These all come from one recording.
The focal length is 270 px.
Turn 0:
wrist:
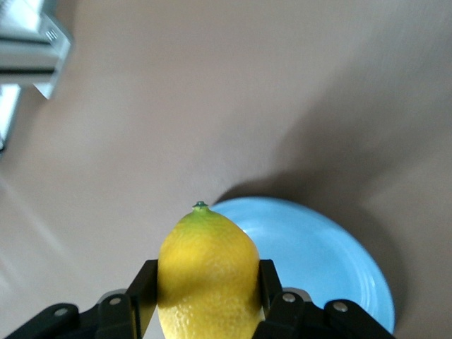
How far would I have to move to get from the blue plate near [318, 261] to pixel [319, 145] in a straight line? The distance separating the blue plate near [318, 261] and pixel [319, 145] is roughly 10.0 centimetres.
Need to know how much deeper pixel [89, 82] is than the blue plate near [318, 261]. The additional distance from the camera to pixel [89, 82], beyond the blue plate near [318, 261], is 6.8 centimetres.
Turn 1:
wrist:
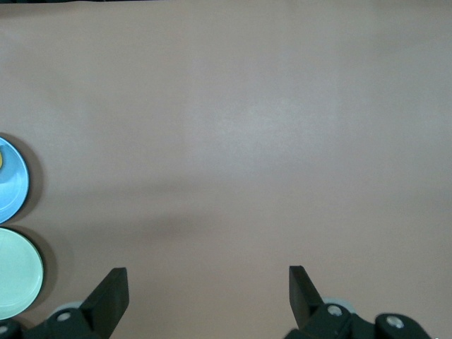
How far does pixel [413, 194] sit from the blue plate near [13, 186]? distance from the blue plate near [13, 186] to pixel [413, 194] is roughly 88.0 centimetres
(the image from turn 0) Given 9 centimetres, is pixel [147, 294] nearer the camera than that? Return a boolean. false
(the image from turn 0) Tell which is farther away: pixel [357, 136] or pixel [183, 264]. Of pixel [357, 136] and pixel [183, 264], the one with the larger depth is pixel [357, 136].
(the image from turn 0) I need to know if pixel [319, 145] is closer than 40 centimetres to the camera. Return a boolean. true
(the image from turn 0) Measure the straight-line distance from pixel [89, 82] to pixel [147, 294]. The actual distance between pixel [89, 82] and pixel [147, 294] is close to 26.2 centimetres.
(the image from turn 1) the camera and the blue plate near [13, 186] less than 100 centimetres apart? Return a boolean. true
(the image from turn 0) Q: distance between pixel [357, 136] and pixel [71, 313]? The vector from pixel [357, 136] to pixel [71, 313] has a length of 20.6 centimetres.
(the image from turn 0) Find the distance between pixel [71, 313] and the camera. Pixel [71, 313] appears at a camera distance of 10.3 centimetres.
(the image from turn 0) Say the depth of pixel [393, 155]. The estimated depth of pixel [393, 155] from the camera is 20.1 centimetres.
